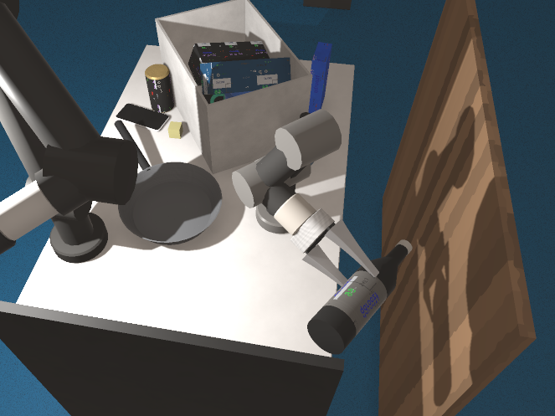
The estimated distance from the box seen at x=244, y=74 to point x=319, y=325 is 615 millimeters.
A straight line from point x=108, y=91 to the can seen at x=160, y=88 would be 1189 millimeters long.
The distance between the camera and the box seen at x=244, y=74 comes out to 1193 millimeters.
